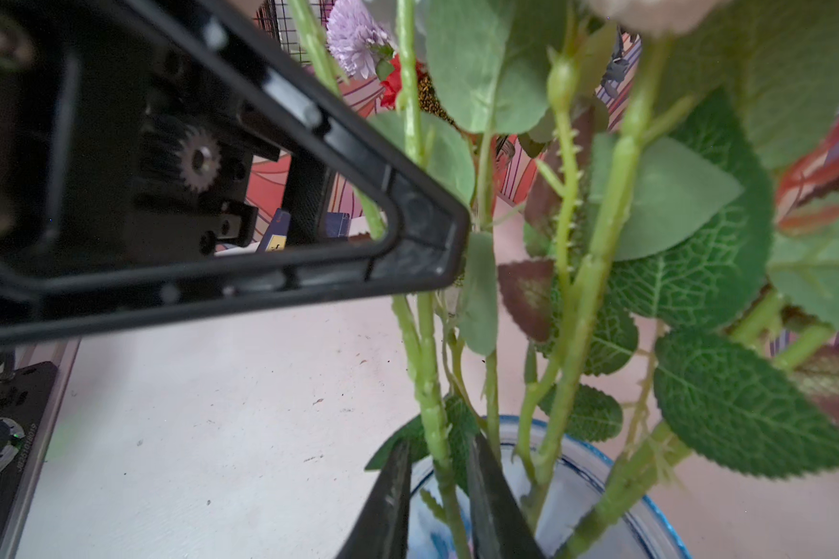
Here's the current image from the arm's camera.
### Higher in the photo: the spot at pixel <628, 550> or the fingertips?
In the photo, the fingertips appear higher than the spot at pixel <628, 550>.

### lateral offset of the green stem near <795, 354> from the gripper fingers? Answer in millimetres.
For the green stem near <795, 354>: 78 mm right.

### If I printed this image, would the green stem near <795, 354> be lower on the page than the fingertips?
No.

